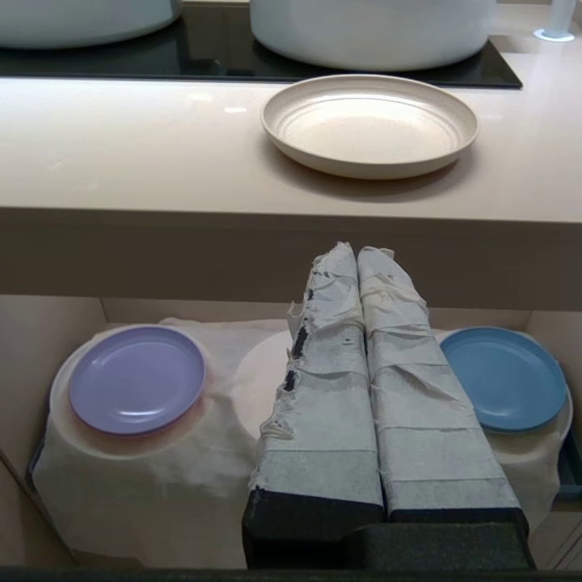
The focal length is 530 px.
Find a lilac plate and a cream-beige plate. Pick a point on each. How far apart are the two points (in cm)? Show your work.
Lilac plate: pixel (137, 378), depth ≈ 81.4 cm
Cream-beige plate: pixel (366, 126), depth ≈ 52.8 cm
Offset in the image plane ≈ 44.2 cm
Depth offset = 81.4 − 52.8 = 28.6 cm
Distance = √(offset in the image plane² + depth offset²) = √(44.2² + 28.6²) = 52.6 cm
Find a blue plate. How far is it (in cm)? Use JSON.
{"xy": [507, 370], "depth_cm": 83.1}
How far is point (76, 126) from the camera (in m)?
0.520
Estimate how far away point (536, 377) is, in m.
0.815
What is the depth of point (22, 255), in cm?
44.5
